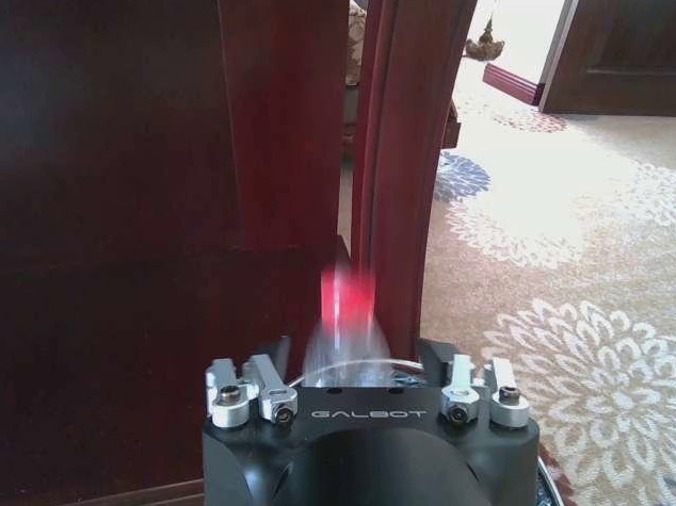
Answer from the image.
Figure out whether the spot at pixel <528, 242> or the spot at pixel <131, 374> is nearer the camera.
the spot at pixel <131, 374>

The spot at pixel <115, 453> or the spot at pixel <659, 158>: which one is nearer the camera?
the spot at pixel <115, 453>

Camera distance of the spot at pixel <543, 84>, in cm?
about 173.3 cm

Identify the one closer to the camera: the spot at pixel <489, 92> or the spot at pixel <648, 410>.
the spot at pixel <648, 410>

